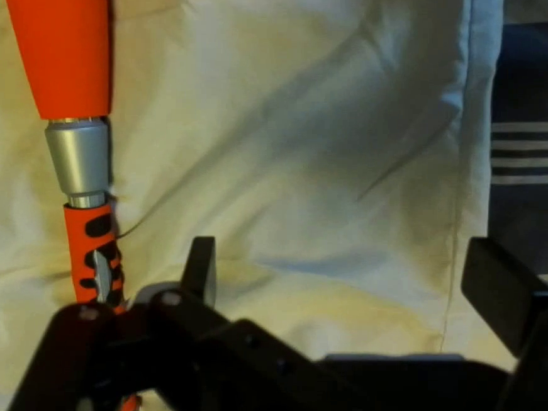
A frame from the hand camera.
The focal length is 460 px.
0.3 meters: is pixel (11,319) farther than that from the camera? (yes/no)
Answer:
Yes.
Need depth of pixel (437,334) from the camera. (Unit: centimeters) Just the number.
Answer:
30.3
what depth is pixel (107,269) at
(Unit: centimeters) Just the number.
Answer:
33.5
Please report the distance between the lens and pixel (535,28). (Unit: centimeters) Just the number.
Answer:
27.0
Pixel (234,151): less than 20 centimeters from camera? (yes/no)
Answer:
No.
